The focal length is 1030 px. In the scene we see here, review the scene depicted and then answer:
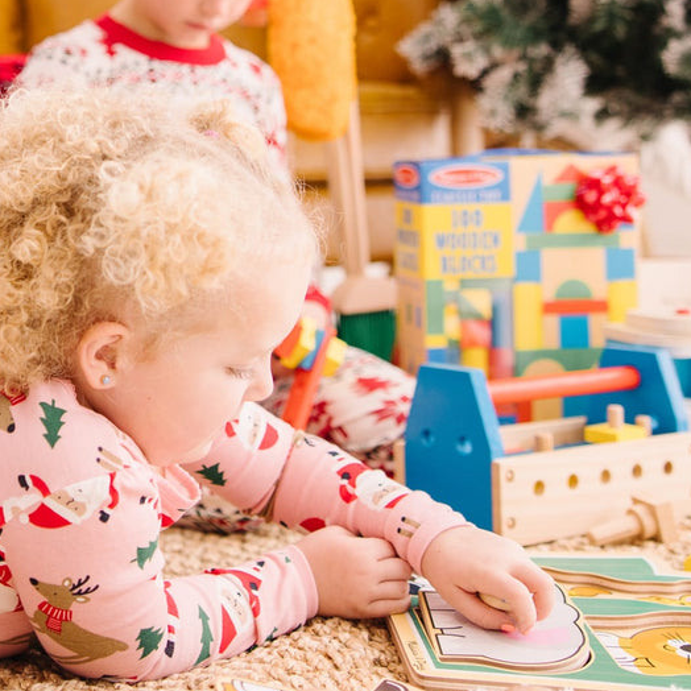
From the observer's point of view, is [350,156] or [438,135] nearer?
[350,156]

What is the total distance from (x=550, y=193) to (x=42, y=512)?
0.83 m

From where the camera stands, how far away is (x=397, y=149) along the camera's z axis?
2111 millimetres

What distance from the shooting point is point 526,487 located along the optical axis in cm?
90

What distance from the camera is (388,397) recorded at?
1120 millimetres

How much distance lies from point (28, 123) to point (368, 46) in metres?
1.67

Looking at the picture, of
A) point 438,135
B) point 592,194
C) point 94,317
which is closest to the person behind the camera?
point 94,317

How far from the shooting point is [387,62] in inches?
85.6

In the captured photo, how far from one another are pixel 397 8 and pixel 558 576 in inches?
62.5

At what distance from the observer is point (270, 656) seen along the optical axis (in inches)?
26.3

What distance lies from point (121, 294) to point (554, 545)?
0.51 m

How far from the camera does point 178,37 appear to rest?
1.14 meters

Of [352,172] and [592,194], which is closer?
[592,194]

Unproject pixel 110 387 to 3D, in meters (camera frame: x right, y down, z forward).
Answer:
(-0.14, 0.02, 0.60)

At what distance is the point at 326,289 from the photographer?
7.43 feet

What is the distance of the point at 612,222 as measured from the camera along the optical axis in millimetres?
1224

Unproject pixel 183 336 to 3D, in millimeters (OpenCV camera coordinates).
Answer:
(-92, -5, 585)

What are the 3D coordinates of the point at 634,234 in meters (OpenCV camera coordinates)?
(0.35, -0.14, 1.25)

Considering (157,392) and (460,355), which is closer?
(157,392)

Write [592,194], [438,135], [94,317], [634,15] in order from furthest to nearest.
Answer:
[438,135] > [634,15] > [592,194] > [94,317]

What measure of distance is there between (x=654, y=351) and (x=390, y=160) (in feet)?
3.79

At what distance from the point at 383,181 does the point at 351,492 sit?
1.43 m

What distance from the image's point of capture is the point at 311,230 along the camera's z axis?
64 centimetres
